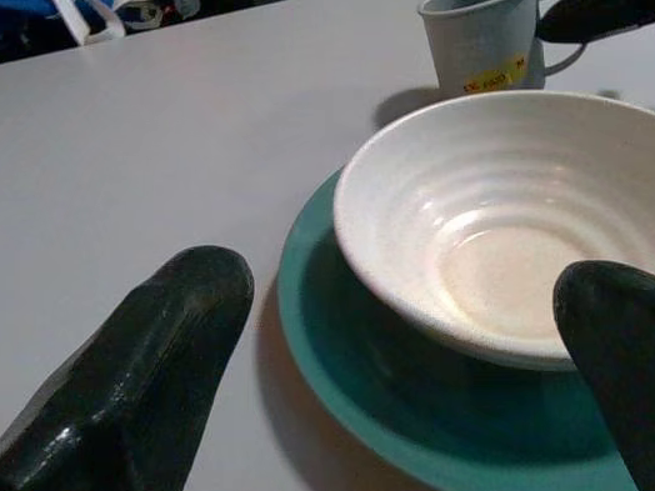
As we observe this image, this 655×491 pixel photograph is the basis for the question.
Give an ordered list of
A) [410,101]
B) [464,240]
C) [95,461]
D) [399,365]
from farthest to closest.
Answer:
[410,101] > [464,240] > [399,365] > [95,461]

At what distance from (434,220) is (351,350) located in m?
0.078

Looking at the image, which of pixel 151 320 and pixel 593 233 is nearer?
pixel 151 320

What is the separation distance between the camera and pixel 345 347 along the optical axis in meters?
0.202

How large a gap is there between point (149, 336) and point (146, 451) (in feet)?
0.046

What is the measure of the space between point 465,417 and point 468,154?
5.07 inches

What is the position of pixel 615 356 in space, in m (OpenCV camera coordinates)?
(0.047, 0.018, 0.080)

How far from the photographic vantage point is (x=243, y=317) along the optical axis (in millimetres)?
100

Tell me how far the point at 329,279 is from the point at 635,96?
0.269 meters

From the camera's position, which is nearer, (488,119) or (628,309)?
(628,309)

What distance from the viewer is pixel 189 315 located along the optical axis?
0.247ft

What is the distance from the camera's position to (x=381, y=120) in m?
0.371

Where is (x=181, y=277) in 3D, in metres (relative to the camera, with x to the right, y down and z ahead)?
(-0.023, 0.005, 0.084)

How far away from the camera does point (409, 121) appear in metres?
0.241

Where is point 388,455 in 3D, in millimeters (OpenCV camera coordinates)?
(19, 66, 161)

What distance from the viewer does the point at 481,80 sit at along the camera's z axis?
1.085 feet

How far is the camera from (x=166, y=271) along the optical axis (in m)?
0.088

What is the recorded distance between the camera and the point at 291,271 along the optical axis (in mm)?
230

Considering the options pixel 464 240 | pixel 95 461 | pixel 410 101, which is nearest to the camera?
pixel 95 461

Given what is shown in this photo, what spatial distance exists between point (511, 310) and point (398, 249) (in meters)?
0.055

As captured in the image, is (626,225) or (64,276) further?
(64,276)

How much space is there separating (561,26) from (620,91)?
2.97 inches

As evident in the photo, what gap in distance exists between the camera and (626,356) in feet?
0.252
